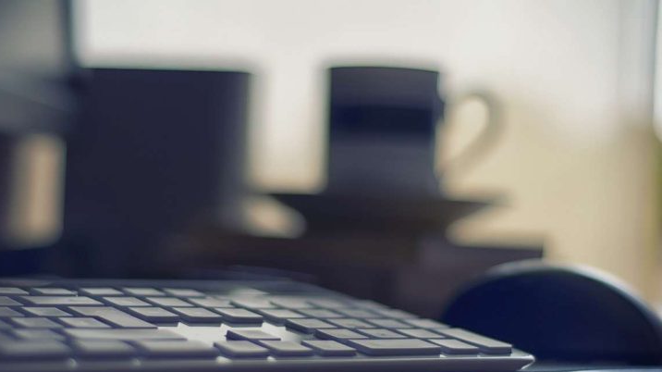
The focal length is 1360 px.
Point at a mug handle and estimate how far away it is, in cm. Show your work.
Pixel: (481, 138)
Opposite edges: (442, 177), (494, 93)
Apparent size = √((494 - 442)² + (177 - 93)²) = 99 px
Actual size ≈ 6.4 cm
Distance from the camera = focal length × actual size / apparent size = 1360 × 6.4 / 99 = 87.9 cm
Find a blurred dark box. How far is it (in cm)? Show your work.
Pixel: (152, 164)
Opposite edges: (68, 273), (220, 71)
Apparent size = √((220 - 68)² + (273 - 71)²) = 253 px
Actual size ≈ 16.0 cm
Distance from the camera = focal length × actual size / apparent size = 1360 × 16.0 / 253 = 86.0 cm
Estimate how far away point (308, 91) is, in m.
1.044
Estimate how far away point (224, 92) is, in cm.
86.9
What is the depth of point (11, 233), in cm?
74.7
